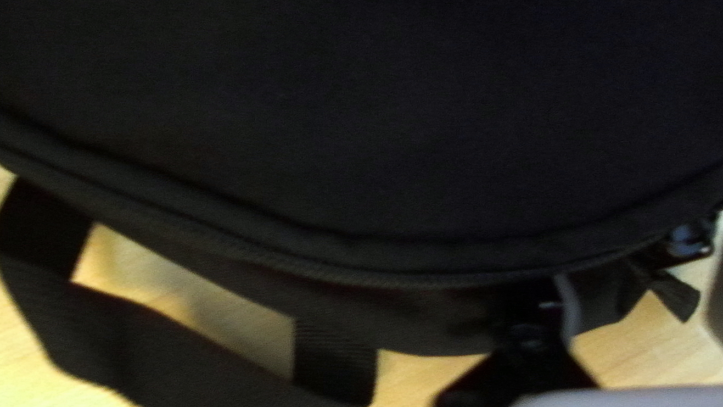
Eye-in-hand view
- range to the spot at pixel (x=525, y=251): 4.2 in
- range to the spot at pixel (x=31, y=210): 7.1 in
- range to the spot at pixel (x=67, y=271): 7.1 in
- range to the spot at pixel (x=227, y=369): 6.4 in
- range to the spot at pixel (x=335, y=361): 6.9 in
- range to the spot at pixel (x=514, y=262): 4.2 in
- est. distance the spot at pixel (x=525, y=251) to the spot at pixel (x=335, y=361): 3.5 in
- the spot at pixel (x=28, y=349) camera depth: 7.3 in
